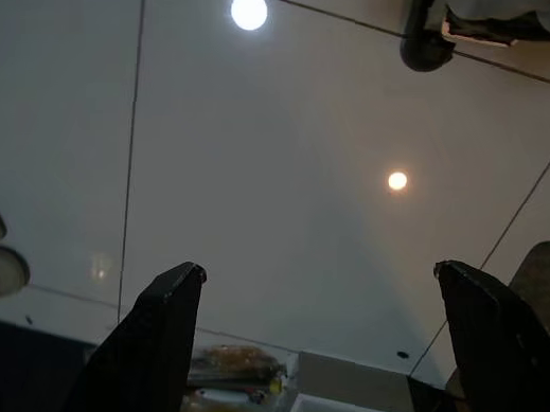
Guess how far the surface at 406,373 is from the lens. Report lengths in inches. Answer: I'd estimate 34.4 in.
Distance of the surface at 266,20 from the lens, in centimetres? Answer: Around 56.0 cm.
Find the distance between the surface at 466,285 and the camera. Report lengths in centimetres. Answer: 9.3 cm or so.
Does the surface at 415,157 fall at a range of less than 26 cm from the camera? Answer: no
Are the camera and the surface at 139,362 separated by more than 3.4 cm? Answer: yes
